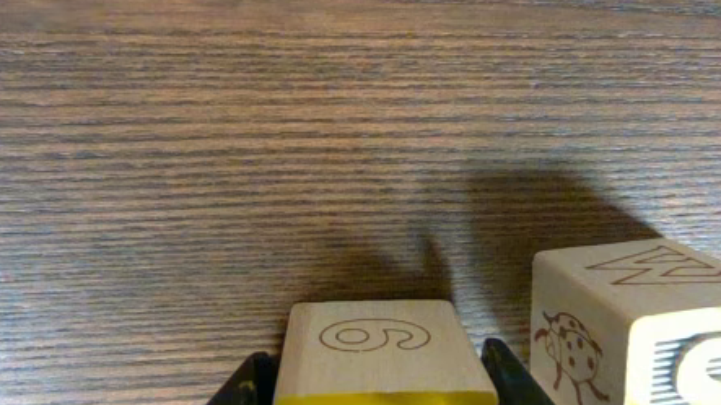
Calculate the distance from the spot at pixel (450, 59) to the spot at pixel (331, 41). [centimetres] I get 2.2 centimetres.
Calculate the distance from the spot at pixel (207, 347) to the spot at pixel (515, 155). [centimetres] I get 6.8 centimetres.
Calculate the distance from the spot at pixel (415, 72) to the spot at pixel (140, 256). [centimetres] I get 5.9 centimetres.
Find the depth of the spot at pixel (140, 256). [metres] Roughly 0.094 metres.
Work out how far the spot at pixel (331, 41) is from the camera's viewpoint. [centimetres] I'd say 9.1 centimetres.
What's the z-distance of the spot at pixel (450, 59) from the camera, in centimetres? Estimated at 9.5 centimetres.
